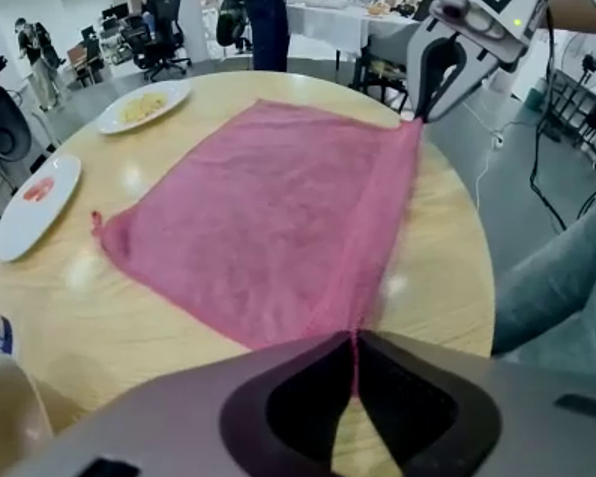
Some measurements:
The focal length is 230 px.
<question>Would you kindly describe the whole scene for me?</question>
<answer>Two grippers hold a pink cloth by its edge over a round, light wood table. White plates sit on the left side of the table, one with something yellow on it and another with something red. Behind it is a room with a grey floor, office chairs, a table with a white cover and a few people.</answer>
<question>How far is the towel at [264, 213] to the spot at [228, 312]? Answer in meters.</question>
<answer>Somewhere around 0.081 m.</answer>
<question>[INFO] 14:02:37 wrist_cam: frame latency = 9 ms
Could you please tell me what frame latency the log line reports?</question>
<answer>The log line reports a frame latency of 9 ms.</answer>
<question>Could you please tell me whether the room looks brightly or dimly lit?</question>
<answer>Brightly lit</answer>
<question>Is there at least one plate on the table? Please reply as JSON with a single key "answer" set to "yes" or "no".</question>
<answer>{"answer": "yes"}</answer>
